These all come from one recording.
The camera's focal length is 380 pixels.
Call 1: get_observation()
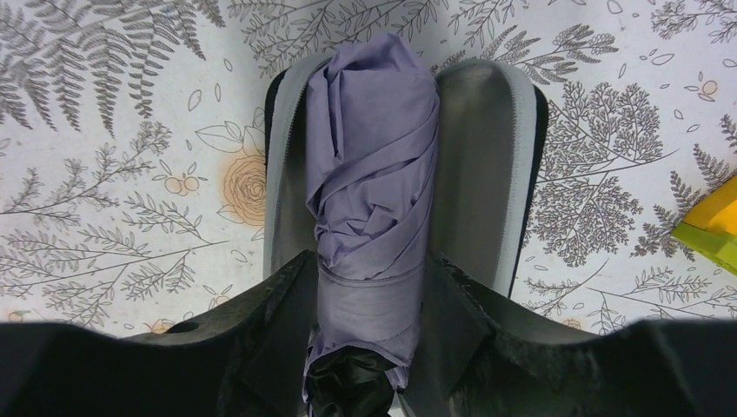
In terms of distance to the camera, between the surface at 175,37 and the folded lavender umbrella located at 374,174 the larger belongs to the surface at 175,37.
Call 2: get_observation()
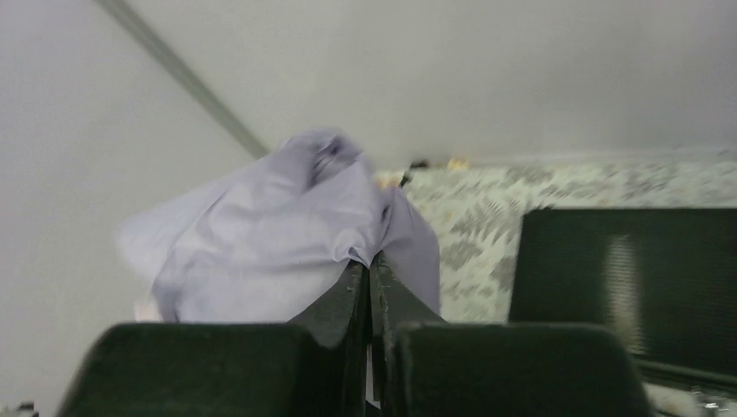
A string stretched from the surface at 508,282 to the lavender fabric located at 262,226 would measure 0.478 m.
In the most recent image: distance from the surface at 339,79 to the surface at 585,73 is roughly 0.384 m
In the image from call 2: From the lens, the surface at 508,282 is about 0.562 m away.
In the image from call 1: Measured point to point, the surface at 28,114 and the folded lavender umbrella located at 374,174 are 0.196 m apart.
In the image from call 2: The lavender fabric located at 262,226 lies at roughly 0.169 m from the camera.
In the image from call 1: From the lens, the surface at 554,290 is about 0.234 m away.
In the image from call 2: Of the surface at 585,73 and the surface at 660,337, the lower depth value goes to the surface at 660,337.
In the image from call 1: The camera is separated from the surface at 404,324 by 0.154 m.
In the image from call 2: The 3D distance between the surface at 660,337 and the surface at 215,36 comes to 0.783 m.
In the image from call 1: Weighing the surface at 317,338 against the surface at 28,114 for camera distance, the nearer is the surface at 317,338.
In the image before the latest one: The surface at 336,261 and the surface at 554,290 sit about 0.159 m from each other.
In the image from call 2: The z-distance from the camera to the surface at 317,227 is 0.155 m.
